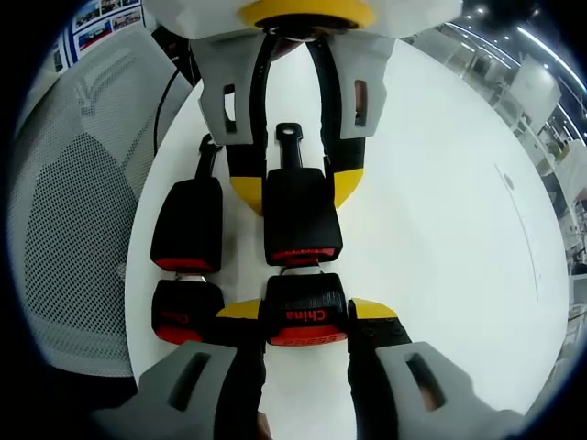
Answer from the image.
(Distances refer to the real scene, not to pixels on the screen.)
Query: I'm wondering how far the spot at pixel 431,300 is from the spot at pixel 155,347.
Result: 24.0 centimeters
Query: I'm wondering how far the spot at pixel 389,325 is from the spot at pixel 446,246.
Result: 14.3 centimeters
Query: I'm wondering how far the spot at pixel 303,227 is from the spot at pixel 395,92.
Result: 37.5 centimeters
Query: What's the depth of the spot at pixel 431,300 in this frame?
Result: 13.4 centimeters
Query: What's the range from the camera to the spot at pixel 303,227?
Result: 12.4 centimeters
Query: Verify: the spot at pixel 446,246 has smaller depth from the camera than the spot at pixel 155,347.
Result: No
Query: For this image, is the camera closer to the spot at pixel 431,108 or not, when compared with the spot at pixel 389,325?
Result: No
